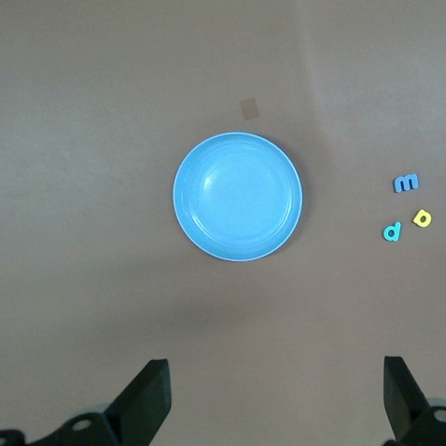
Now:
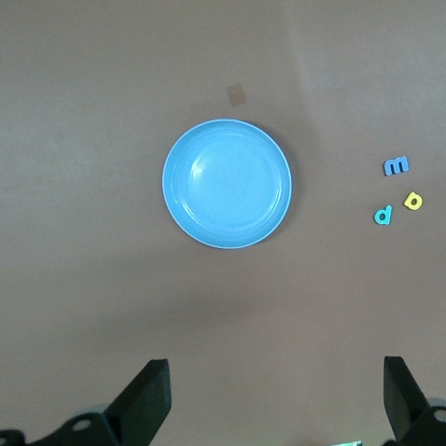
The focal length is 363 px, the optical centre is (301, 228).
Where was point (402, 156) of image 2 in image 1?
[412, 173]
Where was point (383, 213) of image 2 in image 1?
[392, 229]
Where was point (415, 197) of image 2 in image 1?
[424, 214]
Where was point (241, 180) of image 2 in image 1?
[251, 193]
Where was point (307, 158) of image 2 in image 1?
[318, 173]
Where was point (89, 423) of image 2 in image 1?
on the gripper
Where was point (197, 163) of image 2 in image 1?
[208, 175]
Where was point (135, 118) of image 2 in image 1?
[148, 129]
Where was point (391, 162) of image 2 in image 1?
[401, 179]
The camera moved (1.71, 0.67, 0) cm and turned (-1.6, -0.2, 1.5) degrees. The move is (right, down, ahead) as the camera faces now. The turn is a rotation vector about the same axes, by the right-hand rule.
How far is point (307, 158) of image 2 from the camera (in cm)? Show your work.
Same point in image 1: (318, 173)
Lens distortion: small
With the camera's turn undone = (318, 173) rotated by (1.6, 0.2, -1.5) degrees = (318, 162)
Shift in x = 318 - 307 = 11 px
Pixels from centre = 318 - 301 = 17 px
Depth = (focal length × move right - pixels from centre × move ahead) / shift = (363 × 1.71 - 17 × 0) / 11 = (620.73 - 0) / 11 = 620.73 / 11 = 56.4 cm
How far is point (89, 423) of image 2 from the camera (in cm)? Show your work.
Same point in image 1: it moves with the camera, so can't triangulate
Estimated depth ≈ 10.3 cm
